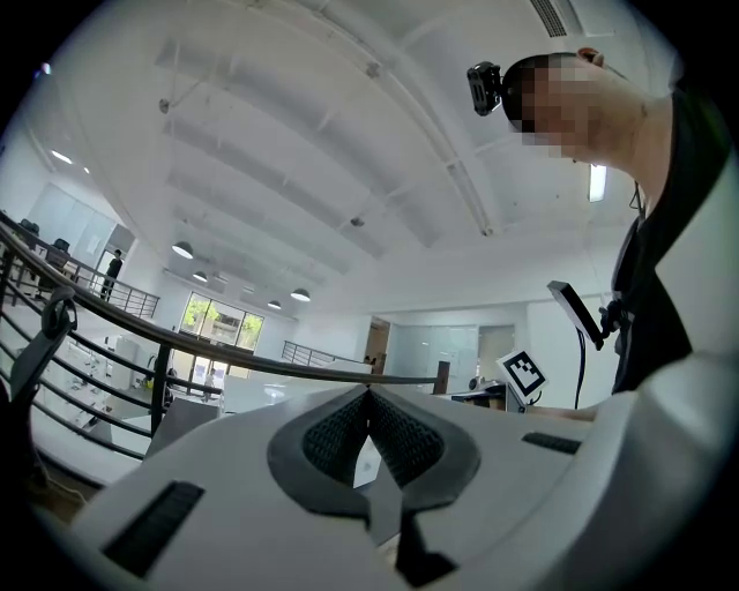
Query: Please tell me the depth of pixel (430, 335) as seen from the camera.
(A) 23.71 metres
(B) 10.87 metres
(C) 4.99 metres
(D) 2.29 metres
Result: (C) 4.99 metres
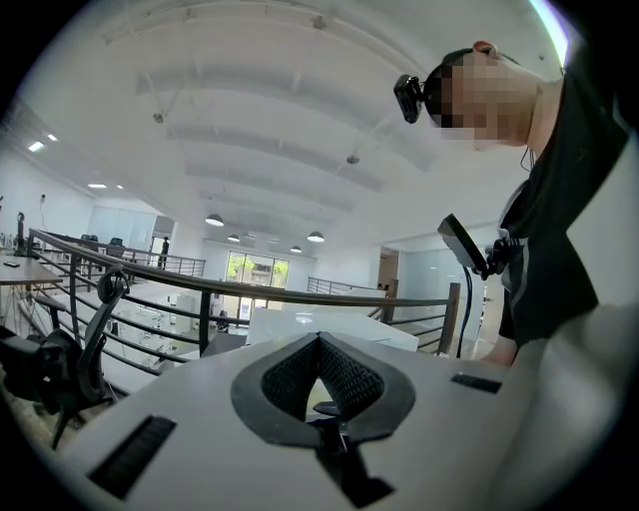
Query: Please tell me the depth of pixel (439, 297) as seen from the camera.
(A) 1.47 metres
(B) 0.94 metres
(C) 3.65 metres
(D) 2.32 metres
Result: (C) 3.65 metres
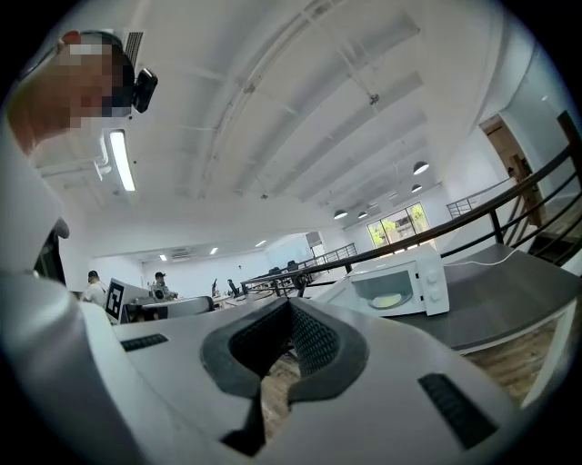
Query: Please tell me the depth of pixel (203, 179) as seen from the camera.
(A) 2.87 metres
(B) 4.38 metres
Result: (A) 2.87 metres
